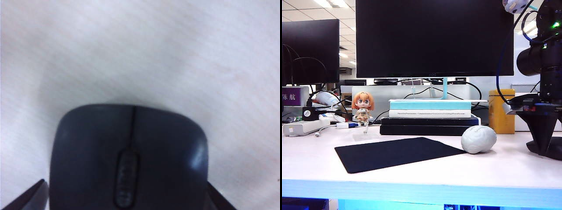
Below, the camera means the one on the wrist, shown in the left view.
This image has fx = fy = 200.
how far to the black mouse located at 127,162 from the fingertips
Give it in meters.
0.017 meters
